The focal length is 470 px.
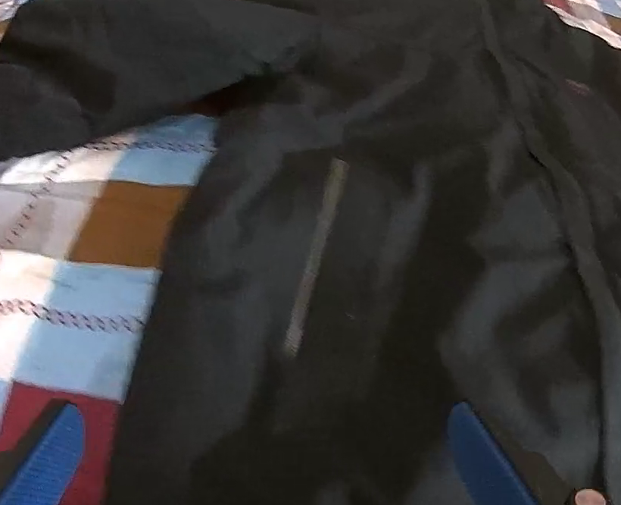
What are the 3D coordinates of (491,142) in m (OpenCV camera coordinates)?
(0.134, -0.081, 0.318)

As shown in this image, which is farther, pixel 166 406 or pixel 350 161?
pixel 350 161

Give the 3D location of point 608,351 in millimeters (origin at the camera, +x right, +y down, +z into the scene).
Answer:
(166, 52, 215)

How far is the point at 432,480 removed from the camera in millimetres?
172

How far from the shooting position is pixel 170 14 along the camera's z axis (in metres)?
0.299

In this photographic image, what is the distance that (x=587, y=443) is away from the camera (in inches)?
7.45

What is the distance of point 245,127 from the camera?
281 millimetres

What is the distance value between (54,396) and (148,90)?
0.680 ft

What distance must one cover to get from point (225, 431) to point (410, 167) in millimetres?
192

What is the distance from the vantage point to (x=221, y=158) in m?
0.259

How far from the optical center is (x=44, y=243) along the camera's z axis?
25.1 cm

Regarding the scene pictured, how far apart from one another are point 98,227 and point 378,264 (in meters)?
0.168

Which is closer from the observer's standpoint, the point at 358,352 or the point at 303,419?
the point at 303,419

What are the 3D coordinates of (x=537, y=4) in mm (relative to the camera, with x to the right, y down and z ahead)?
(288, -305, 470)

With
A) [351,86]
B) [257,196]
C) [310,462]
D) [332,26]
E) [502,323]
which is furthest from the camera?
[332,26]

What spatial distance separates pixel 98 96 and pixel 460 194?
0.822 ft

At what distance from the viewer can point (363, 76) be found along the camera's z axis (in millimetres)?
342

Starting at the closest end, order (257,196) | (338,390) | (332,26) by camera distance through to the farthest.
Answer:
(338,390)
(257,196)
(332,26)

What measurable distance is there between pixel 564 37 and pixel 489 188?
33.8 cm

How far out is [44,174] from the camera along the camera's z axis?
287 millimetres

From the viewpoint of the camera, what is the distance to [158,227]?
0.274 metres

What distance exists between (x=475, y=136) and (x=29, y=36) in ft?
1.180

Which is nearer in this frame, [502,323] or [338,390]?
[338,390]
